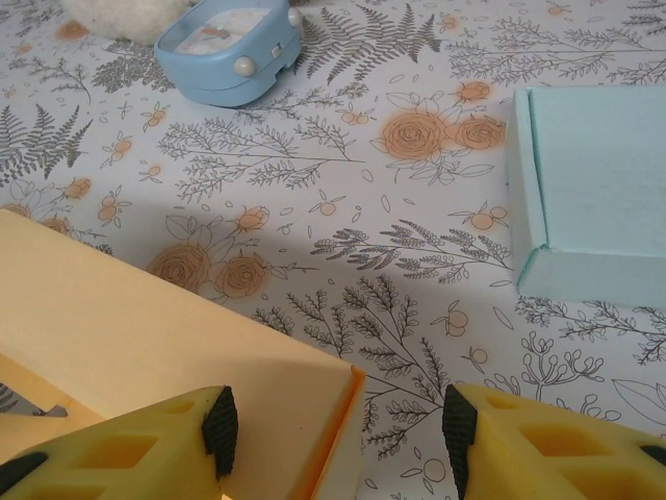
Sideways distance, fingertips to the white plush dog at 139,21?
16.1 centimetres left.

How far ahead along the tool axis is the blue alarm clock at 223,54 from the TCP?
Approximately 21.9 centimetres.

Must the jaws be moved left so they line up with the blue alarm clock at 223,54?
Yes.

Determine how far the end effector tips are from the paper box at 102,341.
Approximately 6.8 centimetres.

How far does the hand need to go straight ahead to be even with the white plush dog at 139,21?
Approximately 31.2 centimetres.

